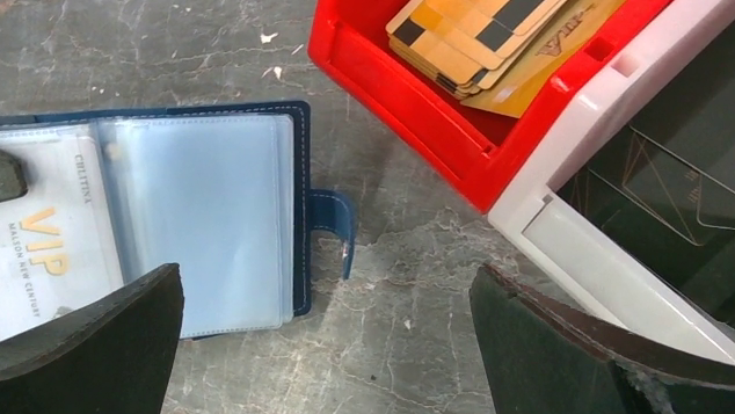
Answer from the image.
Query: Once the photo is flipped top to bottom, which side of the frame holds the pale credit card seen at [14, 261], right or left? Return JSON.
Result: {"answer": "left"}
Query: Which gripper side, left or right, should face away from the pale credit card seen at [14, 261] for a sideways push, as the camera sees it? Return JSON.
Result: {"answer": "right"}
